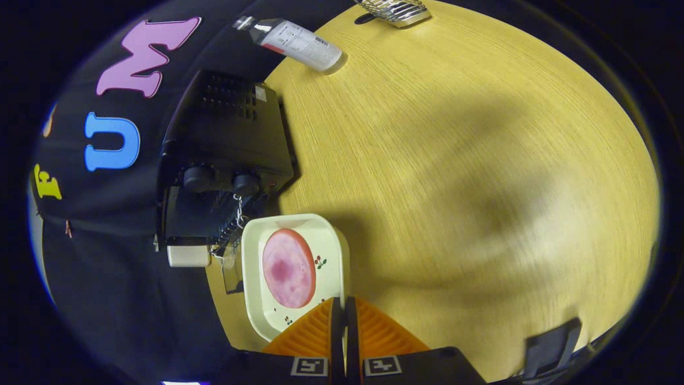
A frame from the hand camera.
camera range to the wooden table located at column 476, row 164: 15.9 centimetres
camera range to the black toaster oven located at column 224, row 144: 21.9 centimetres
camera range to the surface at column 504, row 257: 13.2 centimetres
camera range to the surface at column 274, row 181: 28.6 centimetres
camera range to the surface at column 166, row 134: 17.6 centimetres
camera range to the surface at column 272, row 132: 29.0 centimetres
